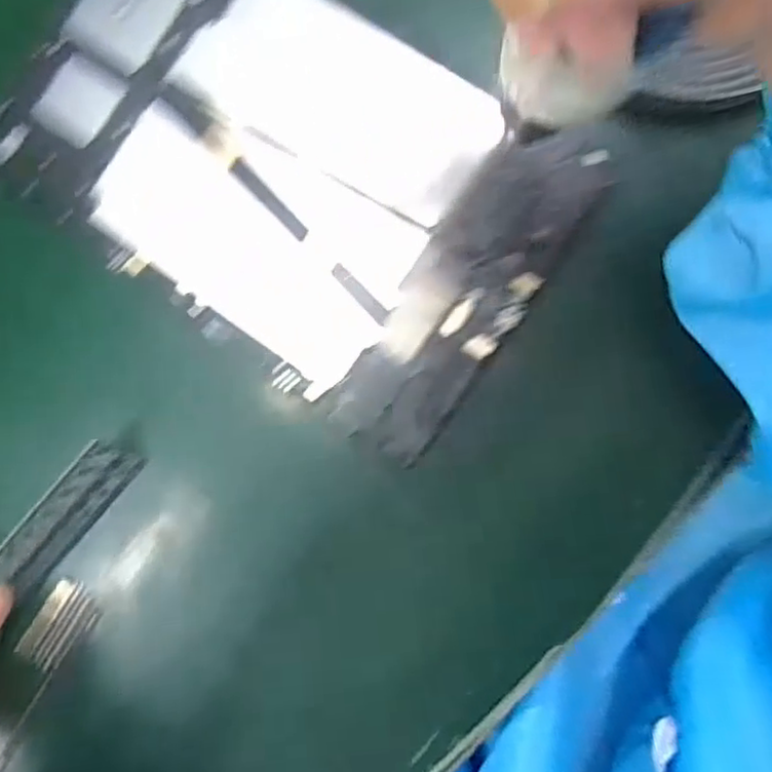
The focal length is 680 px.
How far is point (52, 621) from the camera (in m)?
0.300
